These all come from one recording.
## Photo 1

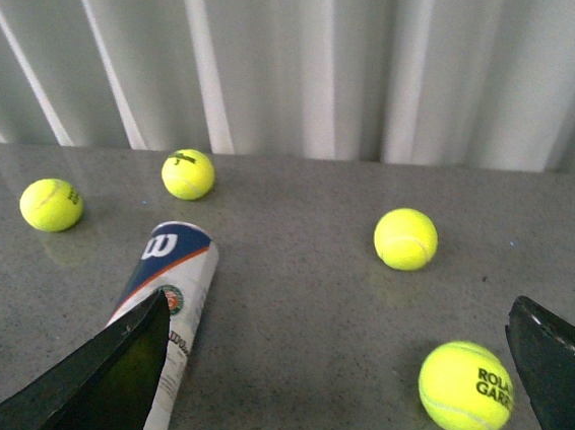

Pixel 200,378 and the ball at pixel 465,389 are 0.22m apart.
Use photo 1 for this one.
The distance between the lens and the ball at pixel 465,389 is 0.28m.
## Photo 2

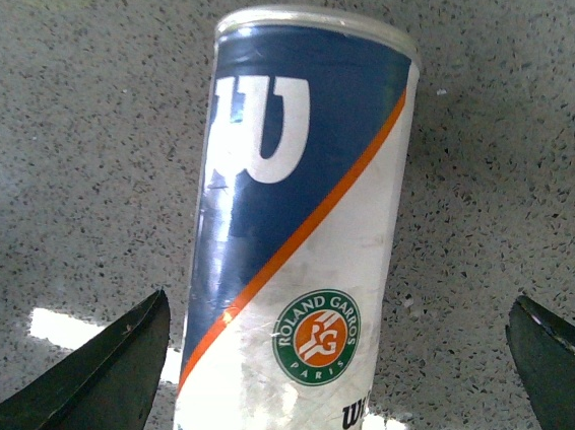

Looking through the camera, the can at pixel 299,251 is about 0.11m away.
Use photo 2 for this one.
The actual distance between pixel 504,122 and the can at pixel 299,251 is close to 0.11m.
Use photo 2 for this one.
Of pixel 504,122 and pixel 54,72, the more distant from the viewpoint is pixel 54,72.
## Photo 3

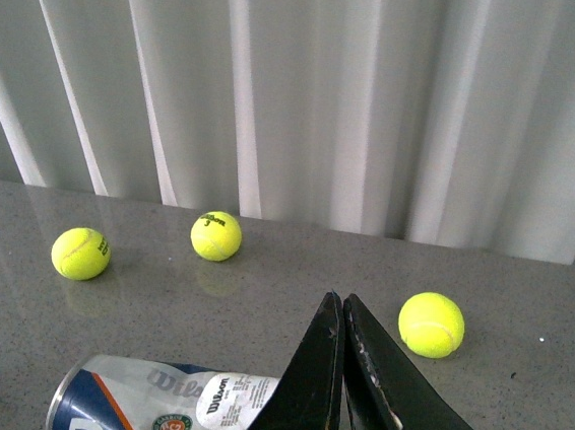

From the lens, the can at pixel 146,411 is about 0.27m away.
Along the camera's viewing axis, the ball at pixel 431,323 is 0.41m out.
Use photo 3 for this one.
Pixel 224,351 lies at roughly 0.44m from the camera.
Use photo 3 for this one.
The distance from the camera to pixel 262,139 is 0.60m.
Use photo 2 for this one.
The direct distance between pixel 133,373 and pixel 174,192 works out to 0.13m.
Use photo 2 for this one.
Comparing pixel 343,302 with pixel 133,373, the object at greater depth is pixel 343,302.
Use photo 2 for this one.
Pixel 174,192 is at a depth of 0.21m.
